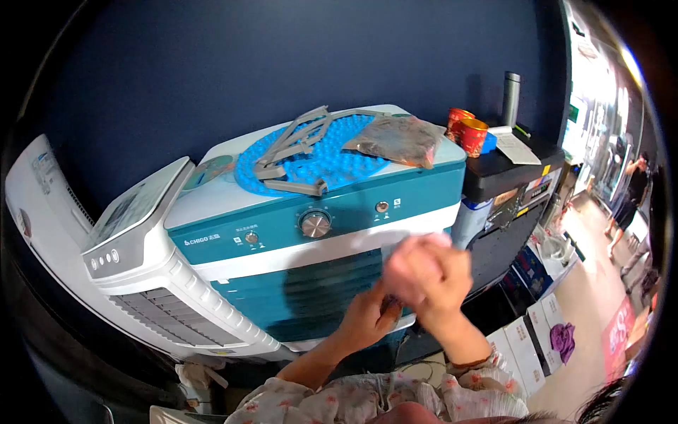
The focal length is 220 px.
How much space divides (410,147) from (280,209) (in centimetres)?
21.4

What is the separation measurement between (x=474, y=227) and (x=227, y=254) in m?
0.57

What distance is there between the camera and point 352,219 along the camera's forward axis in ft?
1.15

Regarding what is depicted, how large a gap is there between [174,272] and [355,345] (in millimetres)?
443

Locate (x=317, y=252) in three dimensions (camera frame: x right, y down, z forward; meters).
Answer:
(-0.033, 0.056, 0.390)

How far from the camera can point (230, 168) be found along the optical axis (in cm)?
41.6

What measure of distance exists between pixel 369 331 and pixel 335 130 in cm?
39.7

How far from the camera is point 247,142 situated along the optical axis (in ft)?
1.62

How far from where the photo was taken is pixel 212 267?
0.40m

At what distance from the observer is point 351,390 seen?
0.27m

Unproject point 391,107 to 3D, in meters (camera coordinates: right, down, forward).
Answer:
(0.151, -0.311, 0.524)

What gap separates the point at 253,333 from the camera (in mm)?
720

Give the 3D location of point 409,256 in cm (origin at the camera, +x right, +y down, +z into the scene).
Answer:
(7.4, 3.6, 20.8)

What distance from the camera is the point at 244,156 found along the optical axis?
1.409ft

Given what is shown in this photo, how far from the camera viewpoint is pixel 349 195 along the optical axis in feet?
1.07

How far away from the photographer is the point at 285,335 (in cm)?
64.9
